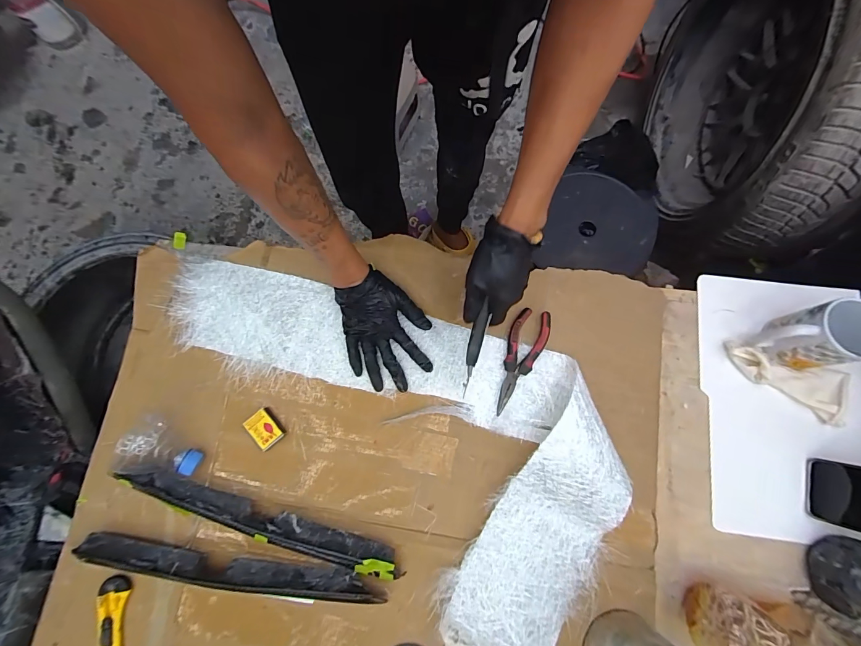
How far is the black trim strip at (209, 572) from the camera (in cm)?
47.5
